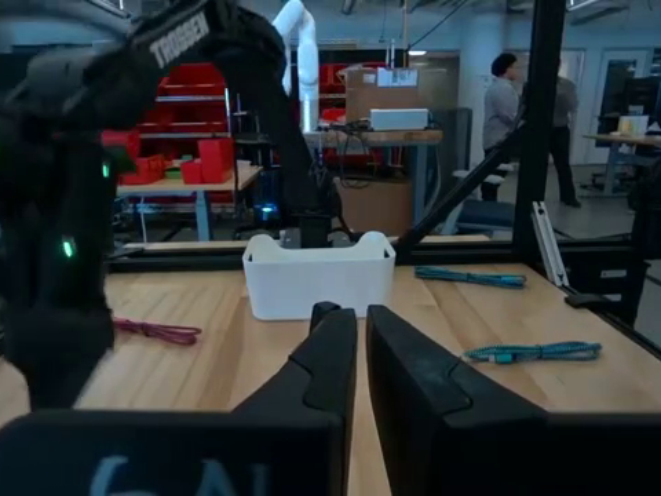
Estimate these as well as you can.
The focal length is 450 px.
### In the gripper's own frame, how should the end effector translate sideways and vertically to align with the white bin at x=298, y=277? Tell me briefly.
The gripper should go 4.7 cm left and 16.0 cm down.

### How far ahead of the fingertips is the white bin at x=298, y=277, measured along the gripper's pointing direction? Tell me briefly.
Roughly 40.9 cm.

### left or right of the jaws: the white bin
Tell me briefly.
Easy: left.

